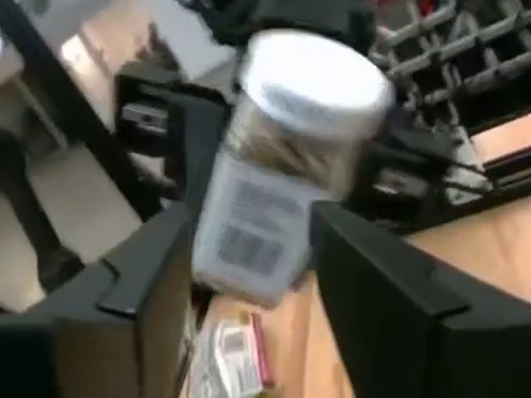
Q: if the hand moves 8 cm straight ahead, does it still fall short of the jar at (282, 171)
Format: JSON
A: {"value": false}
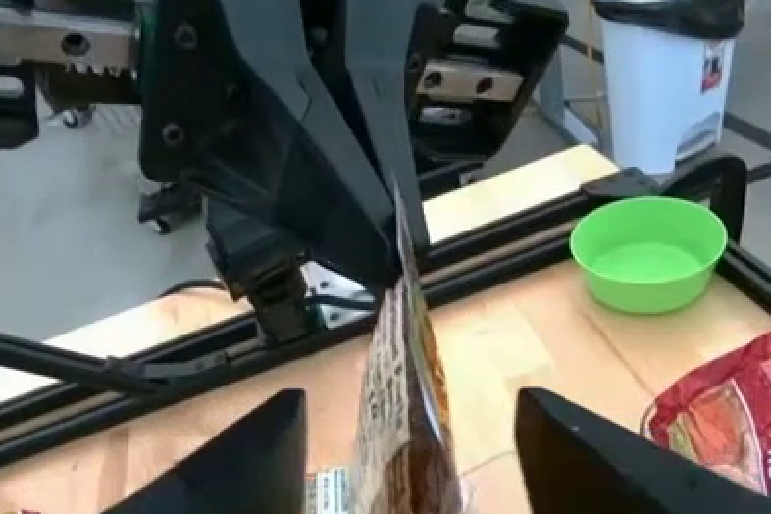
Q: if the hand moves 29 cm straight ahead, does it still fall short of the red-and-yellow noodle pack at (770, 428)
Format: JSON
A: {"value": false}
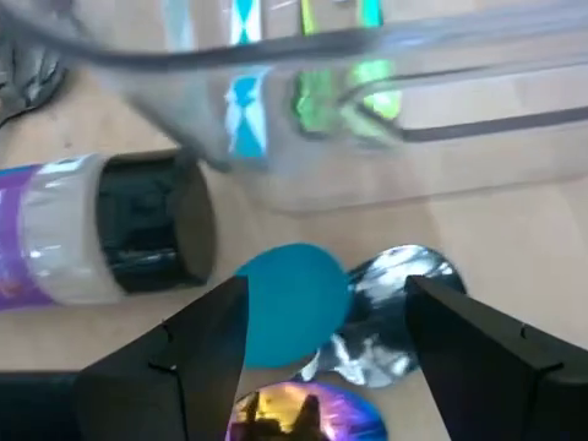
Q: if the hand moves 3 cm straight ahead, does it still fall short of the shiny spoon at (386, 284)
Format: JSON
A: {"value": false}
